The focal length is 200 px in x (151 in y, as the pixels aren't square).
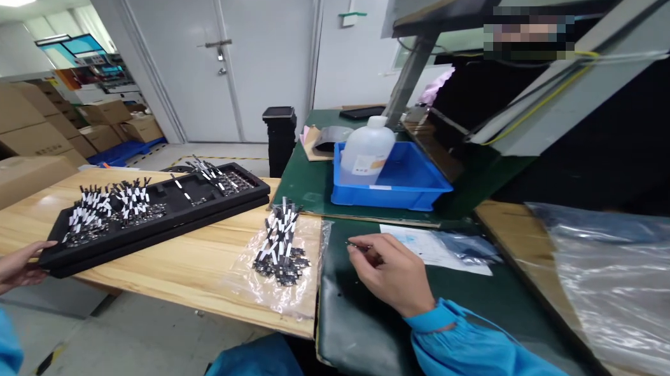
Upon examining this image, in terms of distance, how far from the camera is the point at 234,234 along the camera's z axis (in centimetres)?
40.3

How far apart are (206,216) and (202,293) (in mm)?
209

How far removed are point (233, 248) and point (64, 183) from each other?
0.807 meters

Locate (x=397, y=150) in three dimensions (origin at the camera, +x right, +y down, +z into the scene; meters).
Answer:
(0.169, -0.146, 0.731)

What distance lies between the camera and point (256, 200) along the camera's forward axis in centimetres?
47.9

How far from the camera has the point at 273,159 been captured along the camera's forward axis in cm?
117.3

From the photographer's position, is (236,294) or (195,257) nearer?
(236,294)

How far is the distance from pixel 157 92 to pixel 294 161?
250.6 centimetres

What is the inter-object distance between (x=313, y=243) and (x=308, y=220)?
0.232 ft

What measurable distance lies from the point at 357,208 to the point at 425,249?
0.151 meters

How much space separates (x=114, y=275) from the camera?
25.9cm

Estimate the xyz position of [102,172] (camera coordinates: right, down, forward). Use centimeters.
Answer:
(-84.6, -8.5, 50.7)

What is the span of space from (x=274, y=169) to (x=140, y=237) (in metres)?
0.932

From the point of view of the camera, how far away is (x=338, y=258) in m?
0.402

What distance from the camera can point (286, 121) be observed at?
1.068 m

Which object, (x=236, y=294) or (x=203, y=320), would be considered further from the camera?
(x=203, y=320)

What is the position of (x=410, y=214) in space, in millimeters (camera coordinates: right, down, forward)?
(147, 75, 521)

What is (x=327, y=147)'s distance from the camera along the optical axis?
2.505 feet

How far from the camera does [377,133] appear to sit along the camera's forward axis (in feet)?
1.635

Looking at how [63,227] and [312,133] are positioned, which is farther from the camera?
[312,133]

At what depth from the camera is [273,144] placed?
3.740 ft
